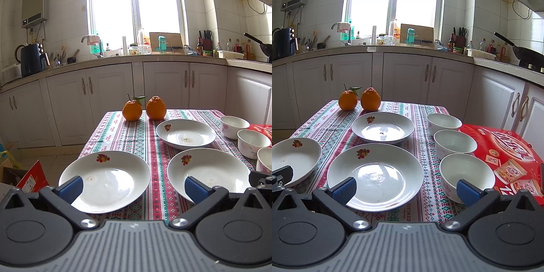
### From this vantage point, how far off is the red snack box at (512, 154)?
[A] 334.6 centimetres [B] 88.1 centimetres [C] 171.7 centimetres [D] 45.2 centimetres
D

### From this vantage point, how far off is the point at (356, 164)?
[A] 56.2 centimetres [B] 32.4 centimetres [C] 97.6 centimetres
B

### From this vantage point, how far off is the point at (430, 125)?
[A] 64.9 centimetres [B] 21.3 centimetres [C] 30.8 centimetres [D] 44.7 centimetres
D

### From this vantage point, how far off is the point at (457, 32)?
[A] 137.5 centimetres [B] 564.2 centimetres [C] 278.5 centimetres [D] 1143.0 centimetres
A

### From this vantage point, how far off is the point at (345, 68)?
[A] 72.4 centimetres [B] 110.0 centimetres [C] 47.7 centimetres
B

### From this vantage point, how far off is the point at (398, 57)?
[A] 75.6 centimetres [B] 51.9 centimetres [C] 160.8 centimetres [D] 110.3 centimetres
D

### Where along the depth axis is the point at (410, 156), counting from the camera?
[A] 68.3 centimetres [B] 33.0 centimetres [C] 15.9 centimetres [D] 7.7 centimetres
B

